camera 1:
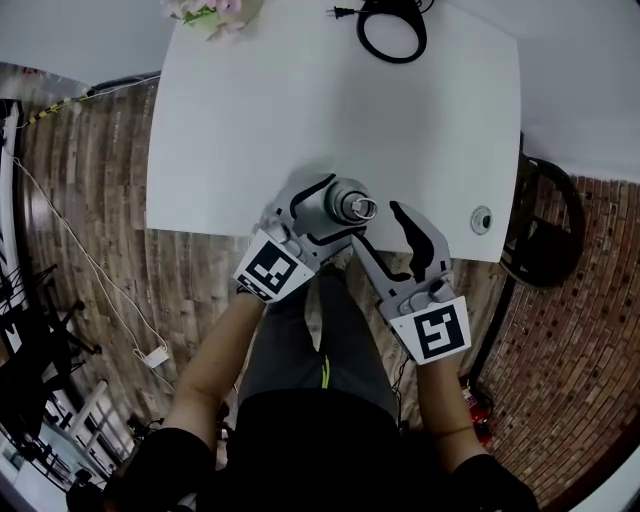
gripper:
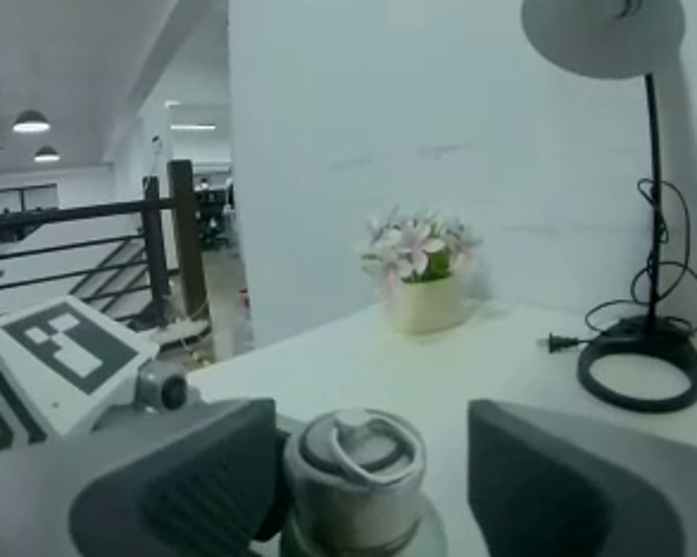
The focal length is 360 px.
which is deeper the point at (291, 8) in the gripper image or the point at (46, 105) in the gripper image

the point at (46, 105) in the gripper image

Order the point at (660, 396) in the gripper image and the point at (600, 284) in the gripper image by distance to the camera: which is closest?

the point at (660, 396) in the gripper image

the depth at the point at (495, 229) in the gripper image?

0.601 metres

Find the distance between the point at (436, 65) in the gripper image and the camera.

0.606 metres

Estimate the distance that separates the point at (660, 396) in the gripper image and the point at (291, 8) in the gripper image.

1.264 metres

